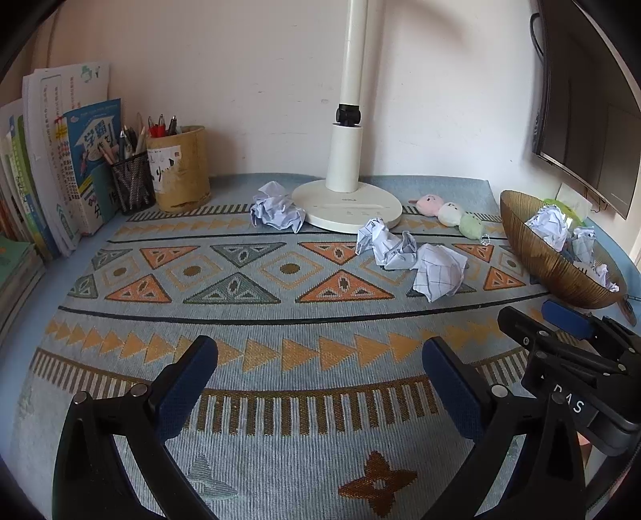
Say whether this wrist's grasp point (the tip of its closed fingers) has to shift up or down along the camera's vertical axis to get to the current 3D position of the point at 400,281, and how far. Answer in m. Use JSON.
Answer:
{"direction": "up", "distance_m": 0.021}

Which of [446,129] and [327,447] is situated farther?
[446,129]

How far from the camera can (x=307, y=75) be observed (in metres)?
0.29

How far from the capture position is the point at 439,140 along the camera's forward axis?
14.58 inches

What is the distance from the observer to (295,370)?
0.496 feet

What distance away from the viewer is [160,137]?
248mm

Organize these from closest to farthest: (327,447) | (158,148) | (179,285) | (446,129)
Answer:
(327,447) → (179,285) → (158,148) → (446,129)

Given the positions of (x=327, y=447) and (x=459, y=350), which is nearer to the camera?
(x=327, y=447)

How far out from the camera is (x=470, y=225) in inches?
11.42

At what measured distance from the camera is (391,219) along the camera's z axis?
0.29m

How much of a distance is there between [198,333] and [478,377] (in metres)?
0.18

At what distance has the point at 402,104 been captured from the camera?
330mm

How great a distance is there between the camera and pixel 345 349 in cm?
16.6

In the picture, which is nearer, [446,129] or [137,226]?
[137,226]

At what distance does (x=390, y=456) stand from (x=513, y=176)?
1.985ft

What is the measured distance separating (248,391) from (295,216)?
0.19 metres

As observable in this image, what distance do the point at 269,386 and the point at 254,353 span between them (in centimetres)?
2.8

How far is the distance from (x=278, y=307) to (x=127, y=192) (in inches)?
13.52

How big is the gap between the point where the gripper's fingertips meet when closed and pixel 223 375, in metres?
0.07

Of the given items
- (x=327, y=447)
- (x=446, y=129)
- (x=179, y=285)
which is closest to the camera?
(x=327, y=447)

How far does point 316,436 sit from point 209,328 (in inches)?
4.35

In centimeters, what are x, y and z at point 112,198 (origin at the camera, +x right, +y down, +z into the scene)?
(-35.6, -11.9, 30.5)

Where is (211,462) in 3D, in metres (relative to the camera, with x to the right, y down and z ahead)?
(-0.059, 0.109, 0.095)

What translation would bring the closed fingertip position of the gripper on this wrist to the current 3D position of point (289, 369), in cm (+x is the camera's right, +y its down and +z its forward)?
(-1.9, 3.2, 2.1)

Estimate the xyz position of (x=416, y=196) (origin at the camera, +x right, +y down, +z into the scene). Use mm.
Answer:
(173, -125, 398)

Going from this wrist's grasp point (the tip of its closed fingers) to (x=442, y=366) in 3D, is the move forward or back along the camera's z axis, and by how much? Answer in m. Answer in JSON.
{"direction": "back", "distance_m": 0.046}

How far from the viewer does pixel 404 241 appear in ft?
0.71
